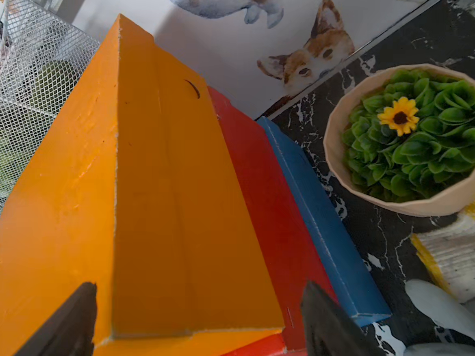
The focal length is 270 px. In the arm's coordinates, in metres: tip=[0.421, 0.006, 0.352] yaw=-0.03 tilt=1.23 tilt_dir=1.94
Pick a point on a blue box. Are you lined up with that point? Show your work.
Blue box: at (361, 300)
Where the gripper would land, going straight down: (440, 326)
Error right in the image ≈ -0.039 m
Error up in the image ≈ 0.018 m
Image right, in the arm's axes = (cos(yaw), sin(yaw)) = (cos(-0.03), sin(-0.03)) = (1.000, -0.030)
Image up, in the arm's axes = (-sin(yaw), cos(yaw)) = (0.030, 1.000)
Move = error right × image right + error up × image up = -0.039 × (1.000, -0.030) + 0.018 × (0.030, 1.000) = (-0.038, 0.019) m
New position = tip + move = (0.421, 0.006) + (-0.038, 0.019) = (0.383, 0.025) m
Length of the move = √((-0.038)² + 0.019²) = 0.042 m
Lined up (within 0.02 m)? 0.042 ≥ 0.02, so no
